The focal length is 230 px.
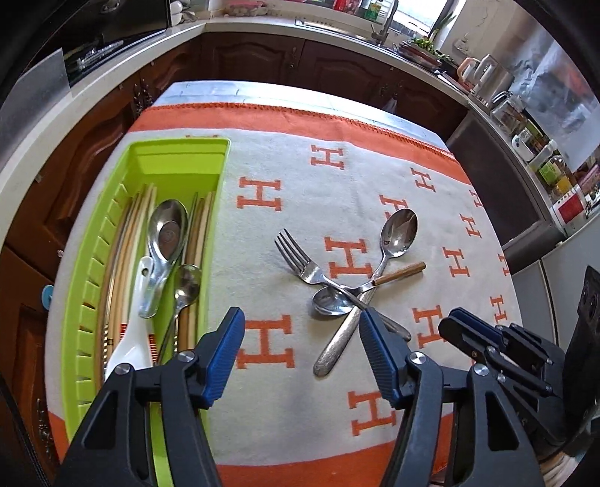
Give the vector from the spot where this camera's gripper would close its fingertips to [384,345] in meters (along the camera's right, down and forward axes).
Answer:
(0.036, 0.003, -0.045)

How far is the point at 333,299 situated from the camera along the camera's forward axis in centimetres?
19.5

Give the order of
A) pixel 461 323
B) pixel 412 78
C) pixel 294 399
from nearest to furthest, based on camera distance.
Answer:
pixel 461 323, pixel 294 399, pixel 412 78

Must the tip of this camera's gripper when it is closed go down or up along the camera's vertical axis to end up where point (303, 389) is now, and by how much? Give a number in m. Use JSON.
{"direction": "down", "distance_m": 0.072}

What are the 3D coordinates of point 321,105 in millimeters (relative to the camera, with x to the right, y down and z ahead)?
(44, -286, 375)

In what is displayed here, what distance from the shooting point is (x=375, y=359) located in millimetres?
89

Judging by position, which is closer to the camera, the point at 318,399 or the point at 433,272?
the point at 318,399

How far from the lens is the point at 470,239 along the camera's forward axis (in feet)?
0.982

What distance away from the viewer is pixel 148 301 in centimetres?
14.7

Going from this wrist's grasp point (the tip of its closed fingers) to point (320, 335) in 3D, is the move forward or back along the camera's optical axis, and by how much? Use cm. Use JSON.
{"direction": "forward", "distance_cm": 5.5}

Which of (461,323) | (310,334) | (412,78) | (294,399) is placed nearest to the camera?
(461,323)

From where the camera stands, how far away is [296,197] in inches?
9.64

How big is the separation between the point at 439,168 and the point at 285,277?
1.270 feet

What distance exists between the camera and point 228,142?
0.653 ft

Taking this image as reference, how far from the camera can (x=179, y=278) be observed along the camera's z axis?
0.512ft

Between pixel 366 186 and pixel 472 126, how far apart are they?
0.858m

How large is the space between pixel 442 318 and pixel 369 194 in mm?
175

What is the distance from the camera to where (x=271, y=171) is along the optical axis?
25.6 centimetres

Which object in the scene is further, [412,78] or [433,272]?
[412,78]

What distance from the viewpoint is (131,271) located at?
161mm

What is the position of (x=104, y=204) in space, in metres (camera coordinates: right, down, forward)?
(-0.174, -0.045, 0.149)

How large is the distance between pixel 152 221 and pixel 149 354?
0.118m

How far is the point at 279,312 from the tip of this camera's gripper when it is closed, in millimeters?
59

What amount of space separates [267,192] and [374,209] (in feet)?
0.419

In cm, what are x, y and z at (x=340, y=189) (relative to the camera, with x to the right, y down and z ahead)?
(5.0, -7.8, 26.6)

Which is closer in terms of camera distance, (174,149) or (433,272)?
(174,149)

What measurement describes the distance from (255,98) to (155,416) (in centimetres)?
46.1
